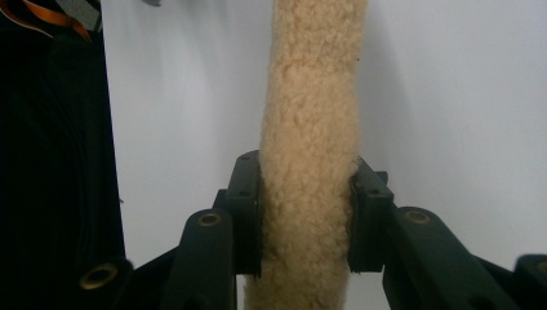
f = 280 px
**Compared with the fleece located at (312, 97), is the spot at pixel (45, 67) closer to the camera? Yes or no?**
no

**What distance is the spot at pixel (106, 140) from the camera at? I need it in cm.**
27.7 cm

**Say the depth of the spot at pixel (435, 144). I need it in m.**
0.199 m

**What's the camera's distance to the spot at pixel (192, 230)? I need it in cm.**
6.6 cm

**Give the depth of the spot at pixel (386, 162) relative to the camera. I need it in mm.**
201 mm

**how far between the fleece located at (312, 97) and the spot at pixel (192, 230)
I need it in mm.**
51 mm

